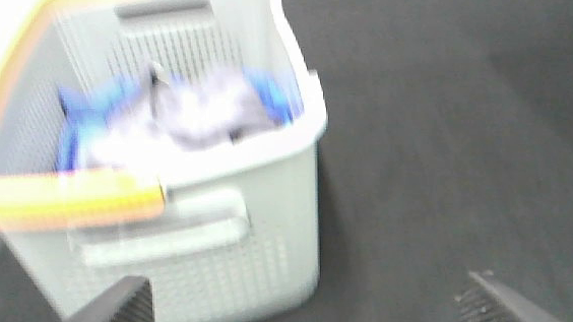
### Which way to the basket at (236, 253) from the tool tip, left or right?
Left, no doubt.

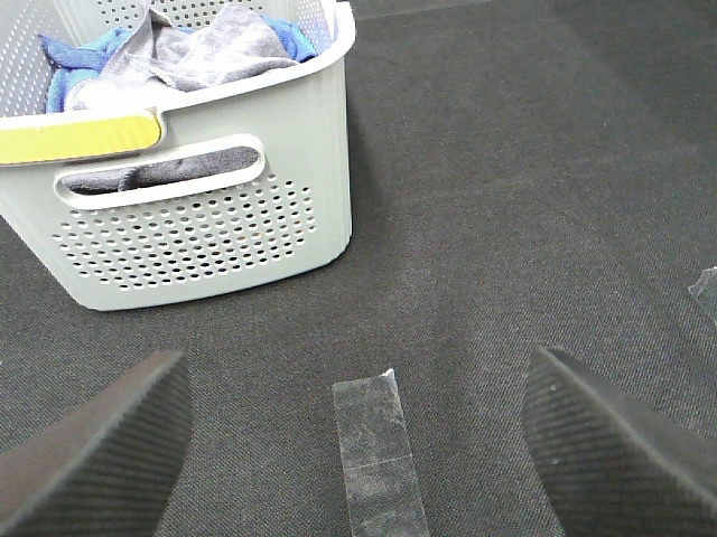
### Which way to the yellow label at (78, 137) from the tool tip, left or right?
Left, no doubt.

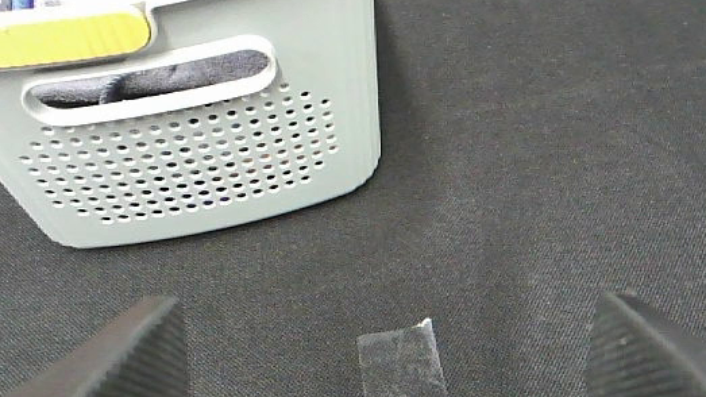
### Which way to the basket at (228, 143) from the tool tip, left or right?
Left, no doubt.

